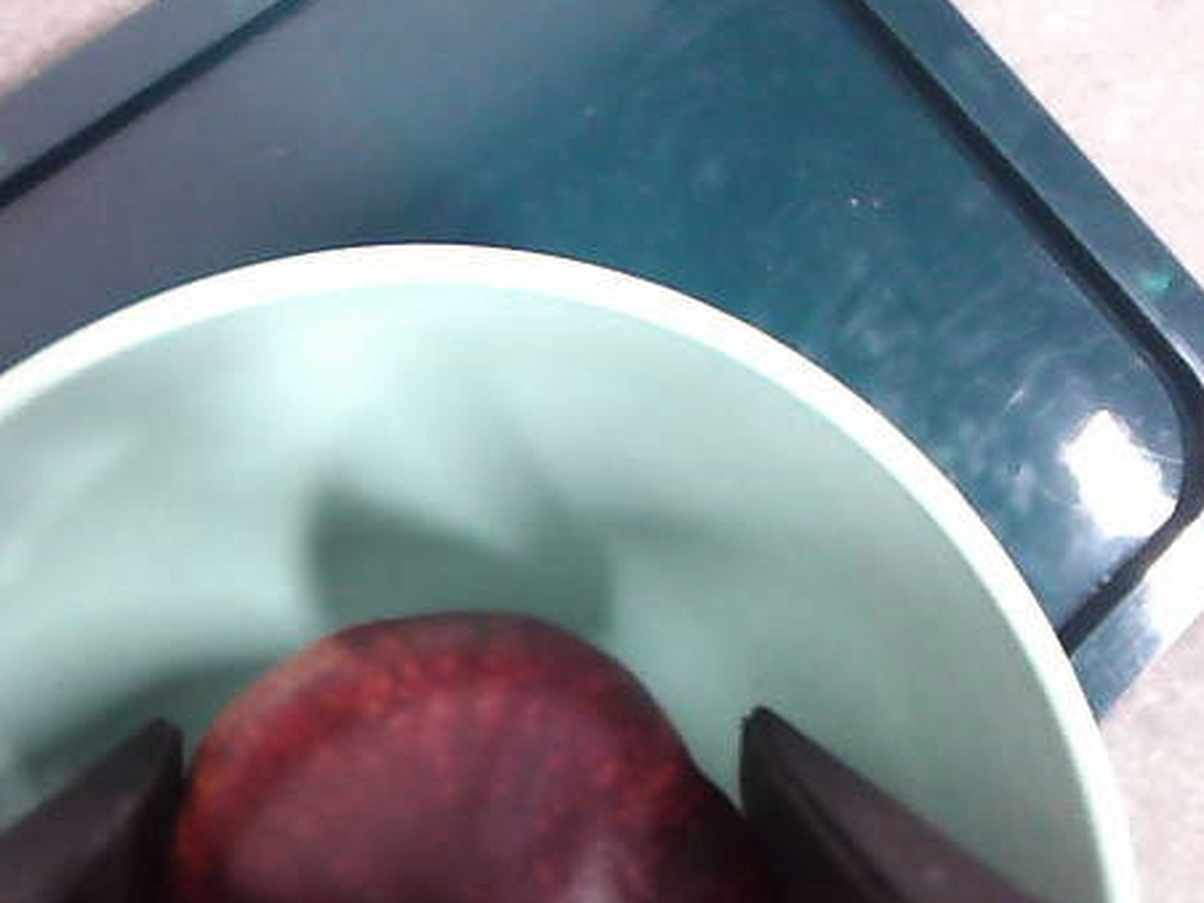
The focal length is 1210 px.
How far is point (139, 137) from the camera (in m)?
0.169
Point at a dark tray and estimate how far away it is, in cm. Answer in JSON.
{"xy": [635, 46], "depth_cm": 18.6}
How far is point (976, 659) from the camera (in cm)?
11.5
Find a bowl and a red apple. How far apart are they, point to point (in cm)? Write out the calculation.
Bowl: pixel (302, 446), depth ≈ 13.4 cm
Red apple: pixel (462, 877), depth ≈ 9.1 cm
Offset in the image plane ≈ 3.8 cm
Depth offset = 13.4 - 9.1 = 4.3 cm
Straight-line distance = √(offset in the image plane² + depth offset²) = √(3.8² + 4.3²) = 5.7 cm
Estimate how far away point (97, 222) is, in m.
0.165
